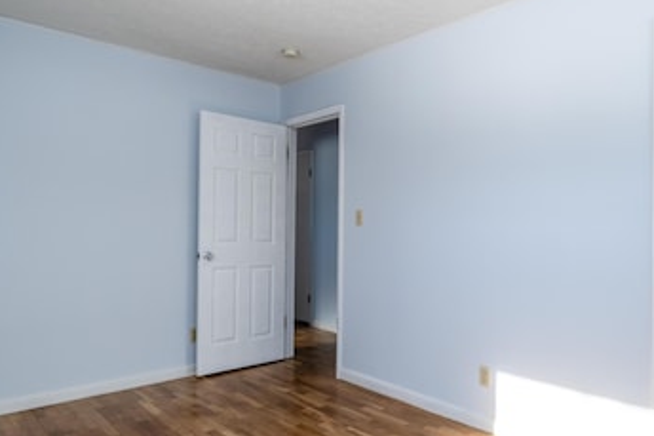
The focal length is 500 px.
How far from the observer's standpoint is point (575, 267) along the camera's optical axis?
98.4 inches

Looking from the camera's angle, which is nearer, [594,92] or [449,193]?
[594,92]

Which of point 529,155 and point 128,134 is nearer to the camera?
point 529,155

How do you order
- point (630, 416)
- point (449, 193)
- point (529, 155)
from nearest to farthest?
point (630, 416)
point (529, 155)
point (449, 193)

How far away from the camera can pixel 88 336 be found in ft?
12.8

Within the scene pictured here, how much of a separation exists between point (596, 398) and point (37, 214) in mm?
3731

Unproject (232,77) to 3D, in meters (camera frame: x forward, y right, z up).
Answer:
(4.65, -0.78, 1.24)

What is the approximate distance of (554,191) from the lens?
8.58 feet

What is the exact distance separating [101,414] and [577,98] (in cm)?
354

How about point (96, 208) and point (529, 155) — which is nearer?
point (529, 155)

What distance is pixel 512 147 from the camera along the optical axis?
2852 mm

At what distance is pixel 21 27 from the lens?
12.2 ft

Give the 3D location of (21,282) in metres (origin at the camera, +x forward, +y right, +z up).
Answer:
(3.68, -2.01, -0.45)

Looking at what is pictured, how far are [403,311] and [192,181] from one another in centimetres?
210

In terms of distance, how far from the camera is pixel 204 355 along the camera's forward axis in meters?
4.25

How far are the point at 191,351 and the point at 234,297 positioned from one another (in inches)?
21.8

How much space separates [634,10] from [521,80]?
0.66 m

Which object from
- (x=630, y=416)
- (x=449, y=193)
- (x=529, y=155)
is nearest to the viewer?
(x=630, y=416)

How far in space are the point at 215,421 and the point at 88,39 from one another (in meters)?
2.86

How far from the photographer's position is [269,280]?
4.66 m

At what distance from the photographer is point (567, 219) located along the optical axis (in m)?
2.55

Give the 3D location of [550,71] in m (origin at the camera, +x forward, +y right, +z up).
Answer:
(2.67, 1.26, 0.81)

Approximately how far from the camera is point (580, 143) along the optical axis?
250 centimetres
